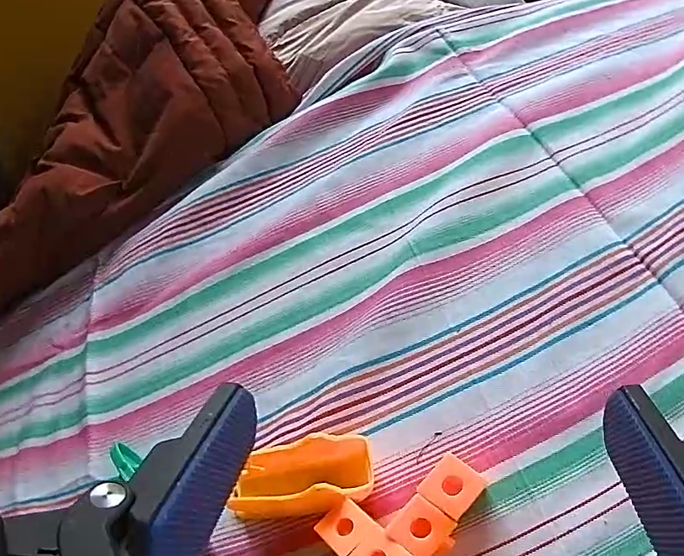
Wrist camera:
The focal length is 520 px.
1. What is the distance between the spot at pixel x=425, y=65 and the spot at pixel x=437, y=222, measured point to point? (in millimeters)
Straight line: 167 mm.
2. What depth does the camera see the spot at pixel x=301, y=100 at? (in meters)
Depth: 0.425 m.
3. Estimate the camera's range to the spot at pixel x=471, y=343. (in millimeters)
About 226 mm.
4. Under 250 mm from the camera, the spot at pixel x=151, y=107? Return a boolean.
false
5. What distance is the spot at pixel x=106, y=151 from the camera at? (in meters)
It's about 0.384 m away.
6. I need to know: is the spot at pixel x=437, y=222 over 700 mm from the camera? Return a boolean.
false
